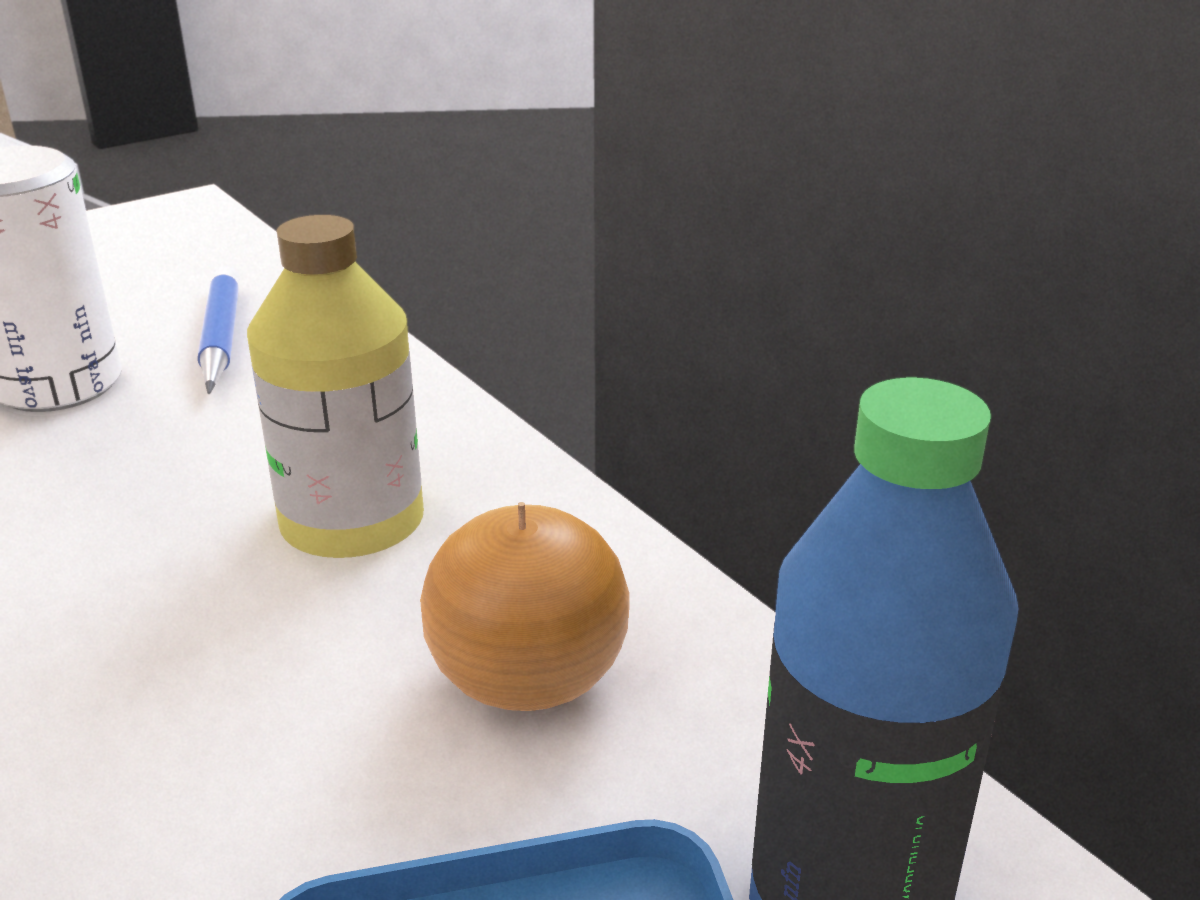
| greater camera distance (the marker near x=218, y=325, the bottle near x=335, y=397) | the marker |
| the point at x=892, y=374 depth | 36 inches |
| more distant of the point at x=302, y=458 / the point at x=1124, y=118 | the point at x=1124, y=118 |
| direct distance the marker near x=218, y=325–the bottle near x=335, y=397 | 9 inches |
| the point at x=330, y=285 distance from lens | 19 inches |
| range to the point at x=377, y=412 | 20 inches |
